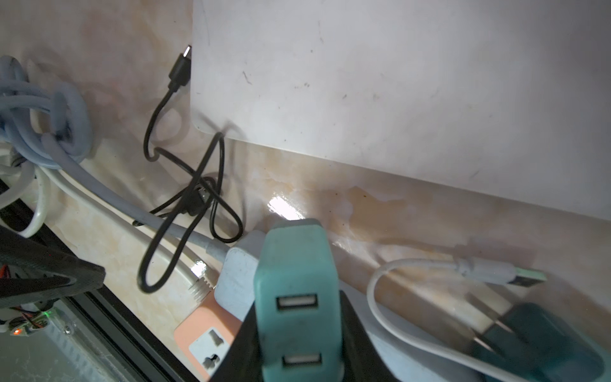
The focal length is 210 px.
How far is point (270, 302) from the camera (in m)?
0.068
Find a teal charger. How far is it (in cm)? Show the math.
Location: (298, 309)
Edge pixels: (254, 304), (339, 299)
Size in pixels = √((339 - 254)² + (304 - 299)²) = 85 px
Real size ≈ 2.7 cm
Distance from the camera = focal length · real size / size in pixels = 210 · 2.7 / 85 = 6.7 cm
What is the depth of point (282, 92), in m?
0.110
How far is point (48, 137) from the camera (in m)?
0.140
